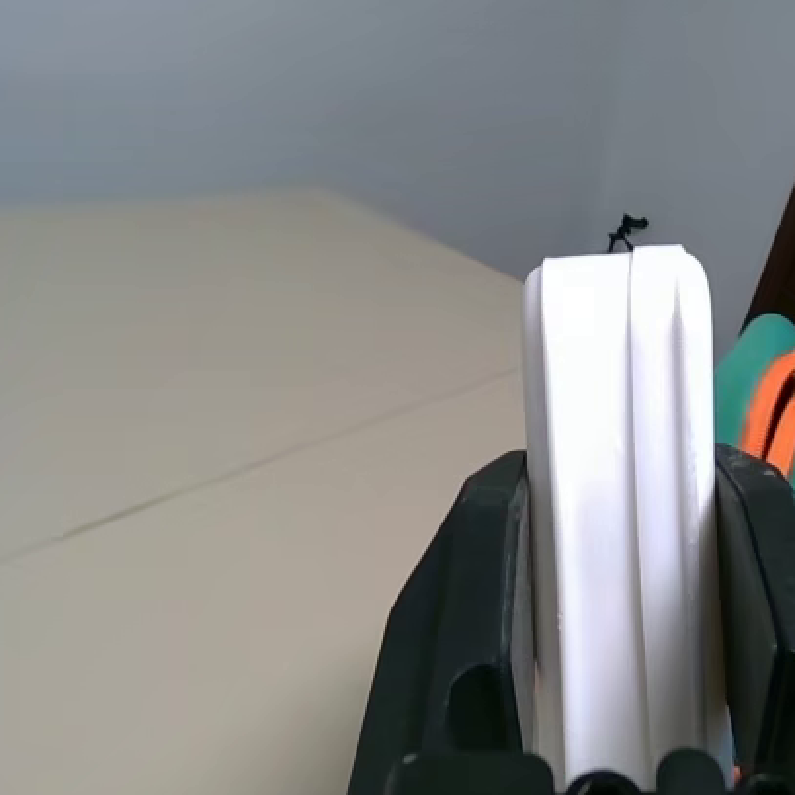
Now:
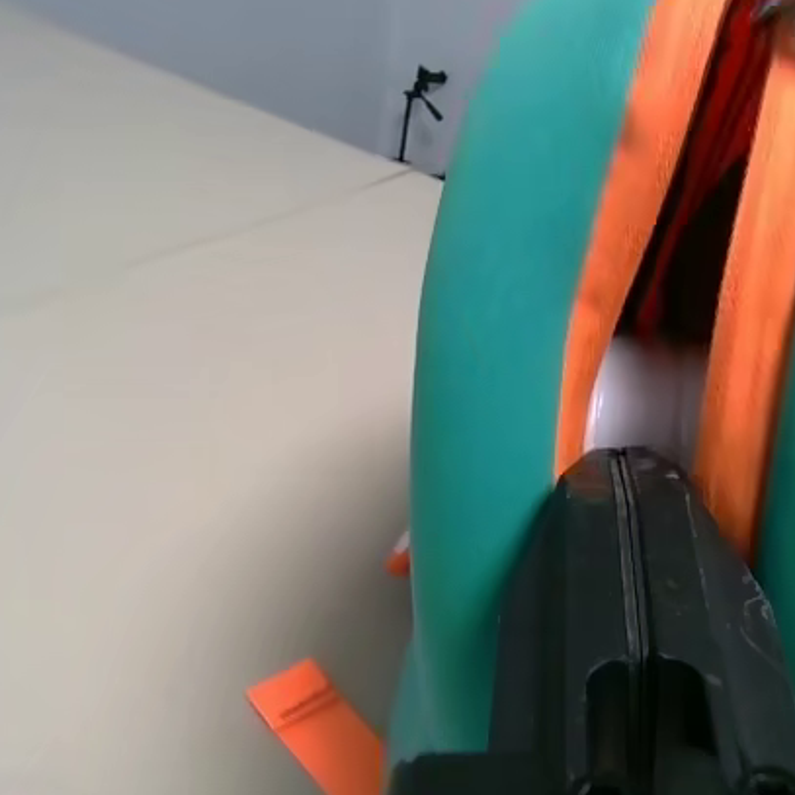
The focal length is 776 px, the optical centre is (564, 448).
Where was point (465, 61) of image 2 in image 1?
[668, 212]
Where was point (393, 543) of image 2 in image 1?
hidden
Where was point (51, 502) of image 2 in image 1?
[413, 539]
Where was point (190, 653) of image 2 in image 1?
hidden
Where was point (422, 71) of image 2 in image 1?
[627, 218]
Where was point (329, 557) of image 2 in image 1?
hidden
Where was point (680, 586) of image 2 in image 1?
on the gripper
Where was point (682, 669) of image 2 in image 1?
on the gripper
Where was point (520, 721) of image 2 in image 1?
on the gripper
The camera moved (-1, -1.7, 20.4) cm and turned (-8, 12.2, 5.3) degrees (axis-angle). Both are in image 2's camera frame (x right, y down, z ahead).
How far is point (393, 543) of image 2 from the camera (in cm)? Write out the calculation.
Same point in image 1: hidden, so can't triangulate
Depth ≈ 34.3 cm
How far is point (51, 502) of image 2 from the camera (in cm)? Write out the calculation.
Same point in image 1: (413, 539)
Lens distortion: small
Without the rotation = (413, 539) rotated by (8, -12.2, -5.3) degrees = (238, 455)
Shift in x = 238 − 51 = 187 px
Pixels from centre = 238 − 564 = -326 px
Depth = (focal length × move right − pixels from centre × move ahead) ÷ shift = (776 × (-1) − (-326) × 20.4) ÷ 187 = (-776 − (-6650.4)) ÷ 187 = 5874.4 ÷ 187 = 31.4 cm
